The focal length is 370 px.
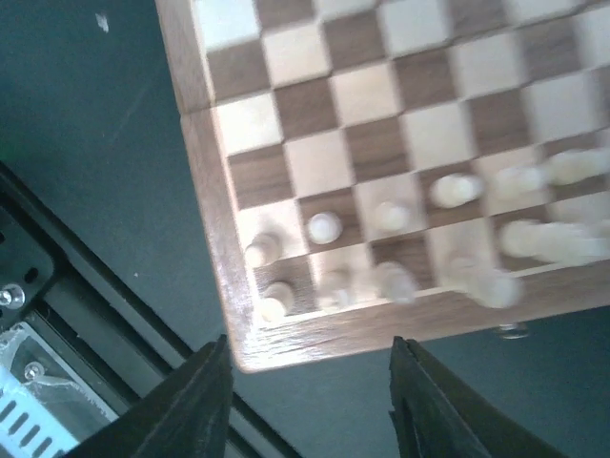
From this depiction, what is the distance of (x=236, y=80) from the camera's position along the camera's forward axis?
0.195 m

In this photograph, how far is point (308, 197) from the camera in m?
0.193

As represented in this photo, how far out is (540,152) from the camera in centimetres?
18.2

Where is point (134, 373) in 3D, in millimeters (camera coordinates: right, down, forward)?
(-103, 89, 230)

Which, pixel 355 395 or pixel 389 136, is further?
pixel 355 395

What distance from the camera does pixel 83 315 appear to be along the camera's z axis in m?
0.232

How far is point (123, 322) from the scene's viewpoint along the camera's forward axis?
0.231 metres

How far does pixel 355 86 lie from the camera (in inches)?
7.45

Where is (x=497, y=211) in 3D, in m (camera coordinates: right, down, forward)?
(0.098, -0.009, 0.185)

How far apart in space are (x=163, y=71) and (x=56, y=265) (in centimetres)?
13.5

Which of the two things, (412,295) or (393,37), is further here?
(393,37)

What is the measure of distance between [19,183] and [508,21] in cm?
29.6

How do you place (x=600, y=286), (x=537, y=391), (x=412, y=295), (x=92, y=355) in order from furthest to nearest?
(x=92, y=355) → (x=537, y=391) → (x=600, y=286) → (x=412, y=295)

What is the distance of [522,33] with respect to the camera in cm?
18.1

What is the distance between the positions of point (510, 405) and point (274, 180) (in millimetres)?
184

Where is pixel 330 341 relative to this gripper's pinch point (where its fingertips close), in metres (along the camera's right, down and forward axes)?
(0.012, 0.025, 0.100)

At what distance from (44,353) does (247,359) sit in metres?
0.137

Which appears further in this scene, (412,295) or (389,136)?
(389,136)

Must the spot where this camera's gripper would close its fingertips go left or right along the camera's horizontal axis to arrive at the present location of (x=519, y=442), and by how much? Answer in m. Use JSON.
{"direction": "right", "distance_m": 0.027}

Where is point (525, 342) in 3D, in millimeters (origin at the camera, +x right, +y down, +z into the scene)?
(127, 63, 209)

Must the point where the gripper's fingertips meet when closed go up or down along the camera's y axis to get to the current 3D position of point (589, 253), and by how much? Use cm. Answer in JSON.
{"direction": "up", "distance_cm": 2.5}

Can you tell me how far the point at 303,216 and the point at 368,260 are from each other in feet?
0.132

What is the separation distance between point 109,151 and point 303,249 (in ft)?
0.451

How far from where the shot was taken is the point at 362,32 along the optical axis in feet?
0.617

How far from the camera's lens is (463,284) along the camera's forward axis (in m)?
0.173

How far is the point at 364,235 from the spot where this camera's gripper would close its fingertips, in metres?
0.105

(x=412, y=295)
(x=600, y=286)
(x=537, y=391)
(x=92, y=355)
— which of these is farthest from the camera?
(x=92, y=355)
